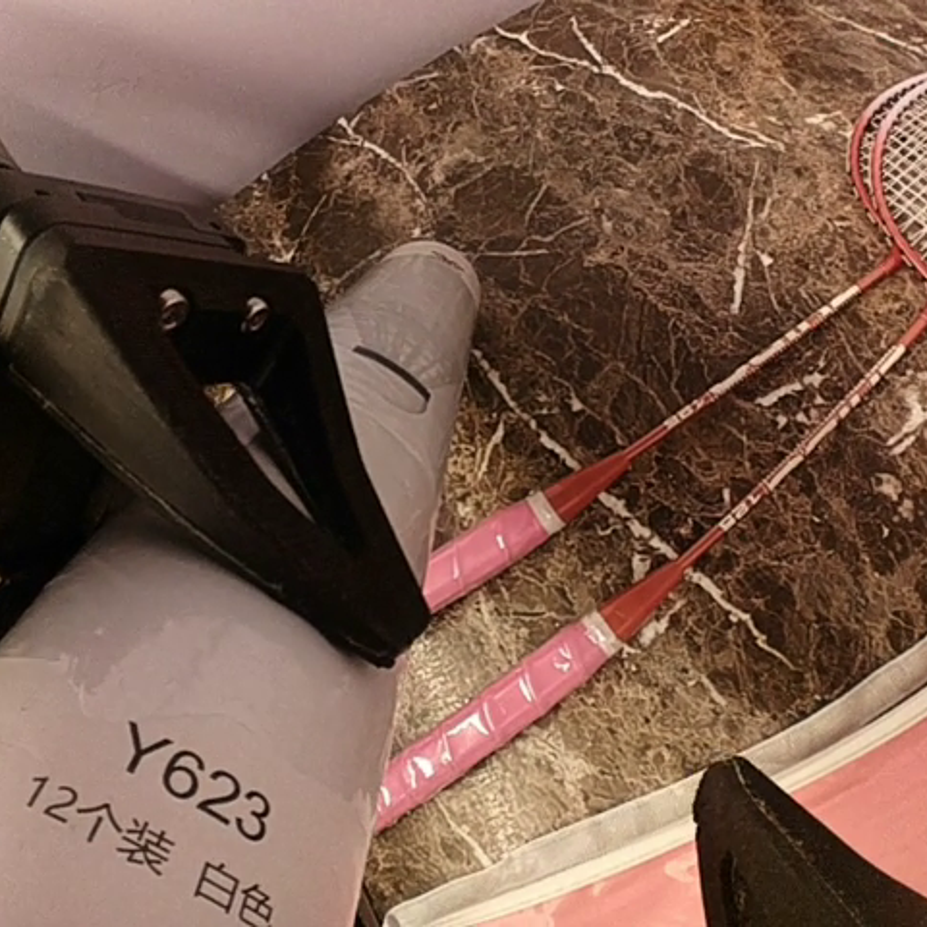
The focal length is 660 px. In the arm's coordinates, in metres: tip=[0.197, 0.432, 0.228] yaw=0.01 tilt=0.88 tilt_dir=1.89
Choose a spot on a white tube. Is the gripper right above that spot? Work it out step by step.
White tube: at (165, 754)
Where the gripper would land: (625, 741)
Error right in the image ≈ -0.020 m
Error up in the image ≈ 0.008 m
Image right, in the arm's axes = (cos(yaw), sin(yaw)) = (cos(0.01), sin(0.01)) = (1.000, 0.010)
Image up, in the arm's axes = (-sin(yaw), cos(yaw)) = (-0.010, 1.000)
Move = error right × image right + error up × image up = -0.020 × (1.000, 0.010) + 0.008 × (-0.010, 1.000) = (-0.020, 0.008) m
Goal = tip + move = (0.197, 0.432) + (-0.020, 0.008) = (0.177, 0.440) m
Distance to move = √((-0.020)² + 0.008²) = 0.022 m
Lined up (within 0.02 m)? 0.022 ≥ 0.02, so no
